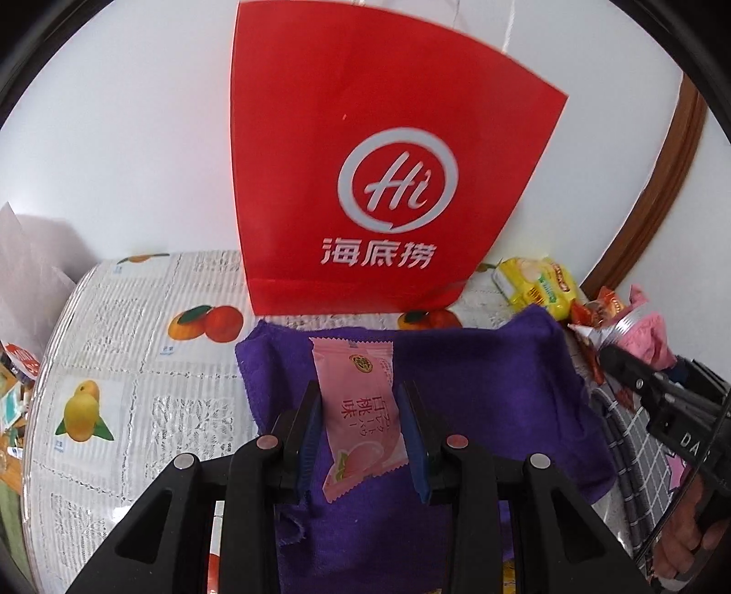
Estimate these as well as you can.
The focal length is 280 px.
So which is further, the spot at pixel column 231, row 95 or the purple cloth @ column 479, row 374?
The purple cloth @ column 479, row 374

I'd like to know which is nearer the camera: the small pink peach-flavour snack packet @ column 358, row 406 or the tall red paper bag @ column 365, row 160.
The small pink peach-flavour snack packet

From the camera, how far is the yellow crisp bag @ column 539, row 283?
31.6 centimeters

